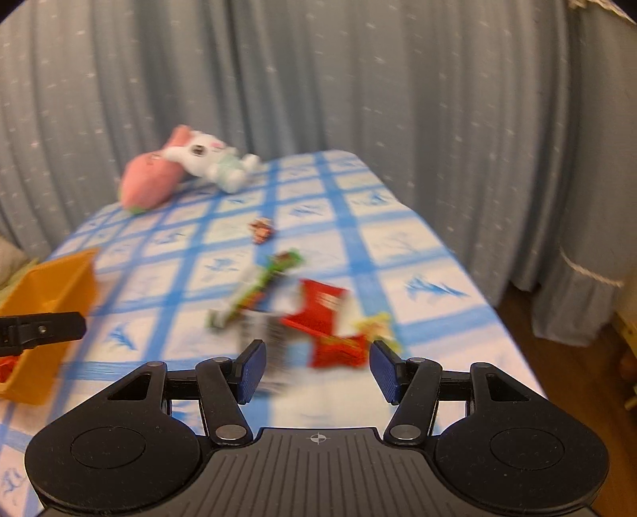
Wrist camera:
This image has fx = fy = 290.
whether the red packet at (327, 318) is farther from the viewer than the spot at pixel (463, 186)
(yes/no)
no
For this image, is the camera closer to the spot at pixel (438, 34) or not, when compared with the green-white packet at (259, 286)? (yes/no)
no
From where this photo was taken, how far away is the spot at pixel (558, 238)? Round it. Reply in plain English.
The spot at pixel (558, 238) sits about 97 cm away.
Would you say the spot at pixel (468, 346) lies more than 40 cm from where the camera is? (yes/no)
no
